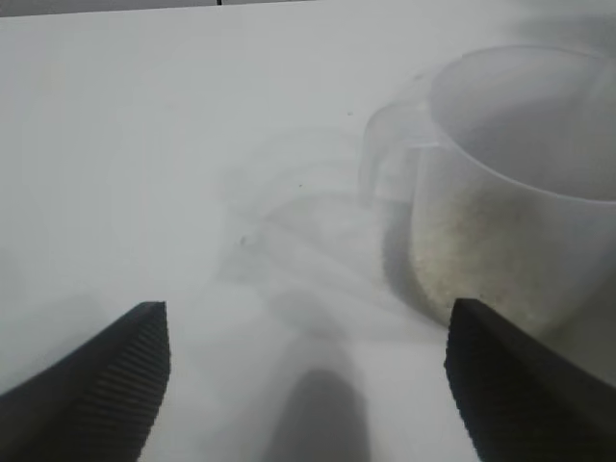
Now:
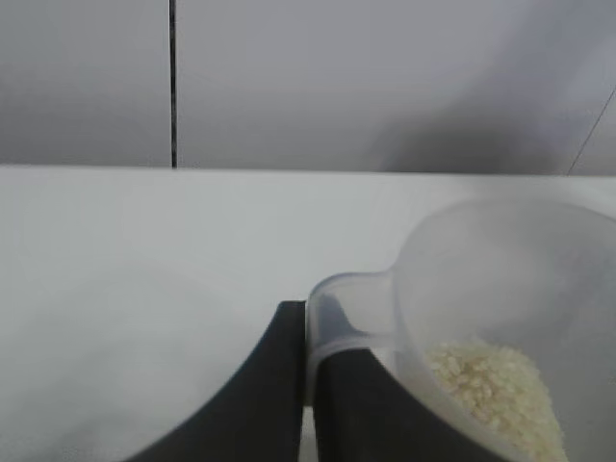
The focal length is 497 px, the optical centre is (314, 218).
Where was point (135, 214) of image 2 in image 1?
[174, 46]
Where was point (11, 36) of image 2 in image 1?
out of view
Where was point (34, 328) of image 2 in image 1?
[95, 132]
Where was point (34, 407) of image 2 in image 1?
[98, 183]
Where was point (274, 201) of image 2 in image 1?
[303, 26]
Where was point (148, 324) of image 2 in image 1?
[187, 126]
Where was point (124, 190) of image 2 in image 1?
[164, 28]
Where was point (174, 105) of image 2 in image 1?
out of view
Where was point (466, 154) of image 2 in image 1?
out of view
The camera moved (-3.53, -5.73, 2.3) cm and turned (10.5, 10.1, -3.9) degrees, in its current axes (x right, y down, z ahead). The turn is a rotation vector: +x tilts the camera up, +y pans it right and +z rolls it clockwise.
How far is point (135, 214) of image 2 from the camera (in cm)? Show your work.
Same point in image 1: (174, 46)
Lens distortion: small
Without the rotation = (174, 46) rotated by (-10.5, -10.1, 3.9) degrees = (92, 123)
Shift in y = 123 - 214 = -91 px
Pixels from centre = 123 - 218 = -95 px
Depth = (focal length × move down - pixels from centre × move ahead) / shift = (497 × (-5.73) - (-95) × 2.3) / (-91) = (-2847.81 - (-218.5)) / (-91) = -2629.31 / (-91) = 28.9 cm
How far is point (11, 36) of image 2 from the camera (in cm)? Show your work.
Same point in image 1: out of view, so can't triangulate
Depth by eye ≈ 33.7 cm
